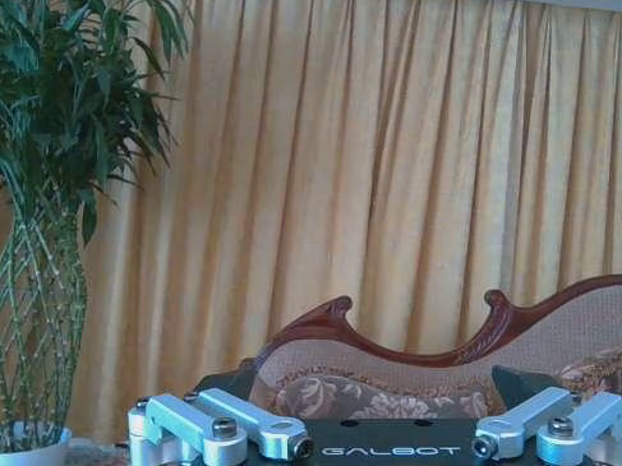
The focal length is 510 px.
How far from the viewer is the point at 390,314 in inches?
92.01

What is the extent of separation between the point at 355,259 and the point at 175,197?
887 mm

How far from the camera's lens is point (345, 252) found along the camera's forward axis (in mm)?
2348

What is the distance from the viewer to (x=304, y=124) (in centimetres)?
241.3

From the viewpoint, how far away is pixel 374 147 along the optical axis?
2.368 meters

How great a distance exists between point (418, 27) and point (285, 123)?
0.785 metres

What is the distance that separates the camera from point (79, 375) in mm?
2332

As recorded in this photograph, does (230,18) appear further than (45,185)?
Yes

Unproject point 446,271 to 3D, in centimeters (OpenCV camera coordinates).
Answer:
(63.8, 18.1, 232.2)

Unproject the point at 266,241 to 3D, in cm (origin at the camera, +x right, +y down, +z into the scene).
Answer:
(-20.4, 4.4, 238.1)

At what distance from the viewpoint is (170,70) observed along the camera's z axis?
2387 millimetres

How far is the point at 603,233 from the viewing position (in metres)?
2.338

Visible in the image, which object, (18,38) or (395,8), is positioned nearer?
(18,38)

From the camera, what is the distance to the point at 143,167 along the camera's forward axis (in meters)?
2.393

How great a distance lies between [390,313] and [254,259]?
68.3 centimetres

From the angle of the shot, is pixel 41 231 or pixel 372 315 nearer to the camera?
pixel 41 231

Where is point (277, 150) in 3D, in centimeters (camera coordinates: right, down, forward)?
(-15.1, -38.7, 240.5)

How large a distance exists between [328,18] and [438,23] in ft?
1.723

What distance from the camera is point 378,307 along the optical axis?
92.79 inches

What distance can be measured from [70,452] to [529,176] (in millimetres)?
2507

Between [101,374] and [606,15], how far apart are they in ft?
9.680
